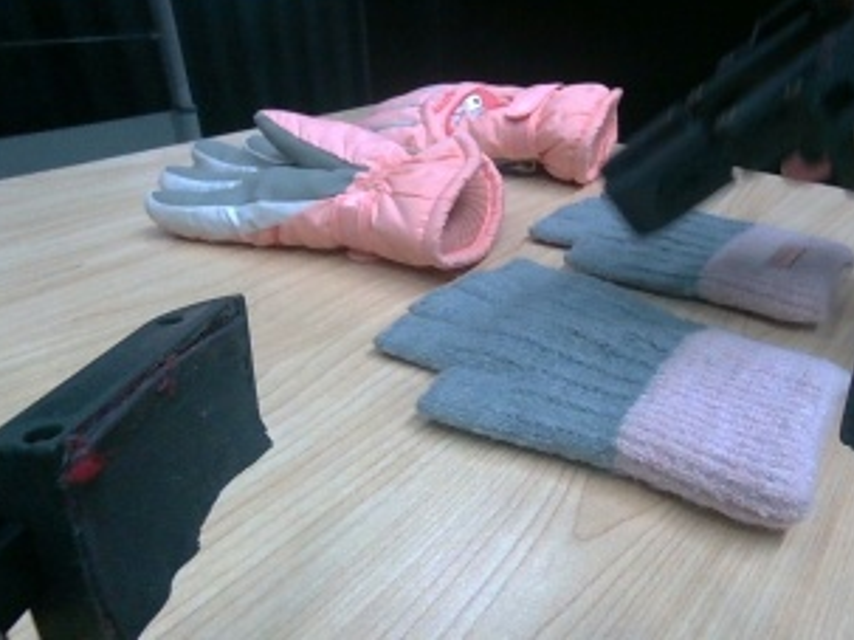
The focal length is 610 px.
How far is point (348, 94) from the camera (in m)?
2.202
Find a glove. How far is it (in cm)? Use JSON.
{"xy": [582, 379], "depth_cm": 20.2}
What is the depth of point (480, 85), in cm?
46.0
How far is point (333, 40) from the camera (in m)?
2.091
